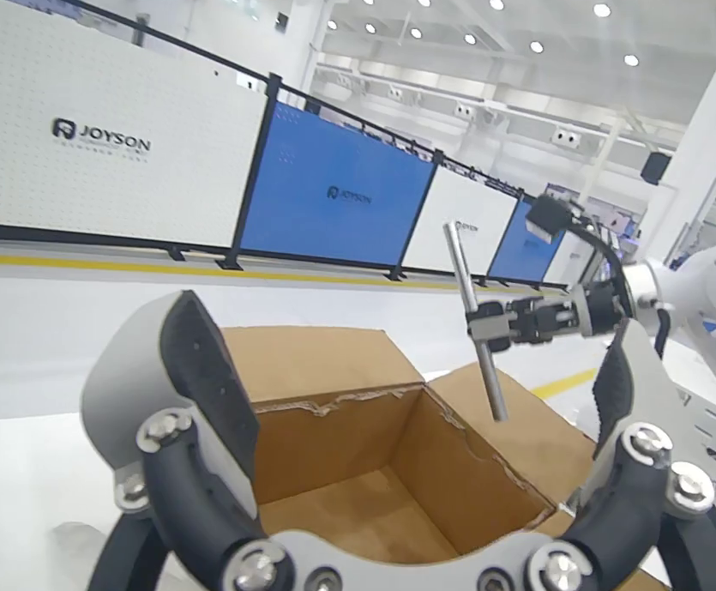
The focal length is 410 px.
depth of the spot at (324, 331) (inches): 23.3
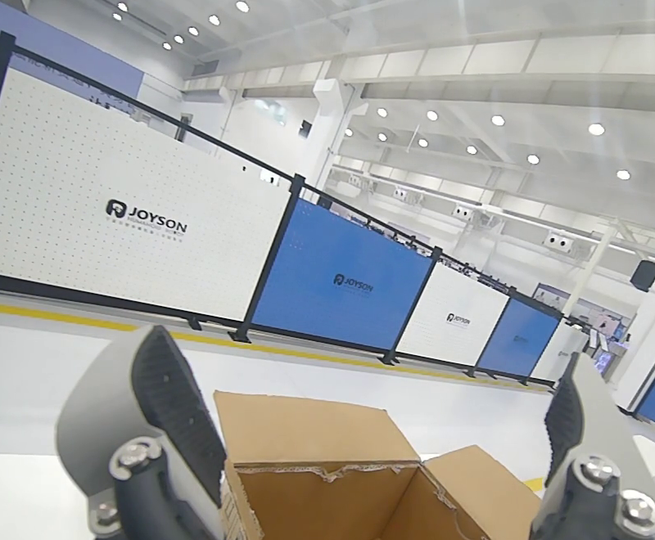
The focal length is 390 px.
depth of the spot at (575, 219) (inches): 316.2
